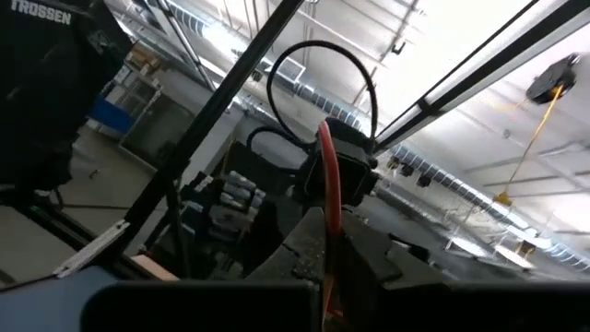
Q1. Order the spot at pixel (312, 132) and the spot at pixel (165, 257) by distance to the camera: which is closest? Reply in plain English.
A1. Comparing the spot at pixel (312, 132) with the spot at pixel (165, 257), the nearer to the camera is the spot at pixel (165, 257).

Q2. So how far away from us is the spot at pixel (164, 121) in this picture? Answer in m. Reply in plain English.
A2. The camera sees the spot at pixel (164, 121) at a depth of 4.48m.

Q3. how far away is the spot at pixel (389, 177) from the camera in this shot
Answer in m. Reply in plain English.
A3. Measured from the camera, the spot at pixel (389, 177) is 4.50m away.

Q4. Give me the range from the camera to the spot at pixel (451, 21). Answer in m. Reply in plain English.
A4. The spot at pixel (451, 21) sits 2.16m from the camera.

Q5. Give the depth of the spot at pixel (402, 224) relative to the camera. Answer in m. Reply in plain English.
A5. The spot at pixel (402, 224) has a depth from the camera of 4.63m.

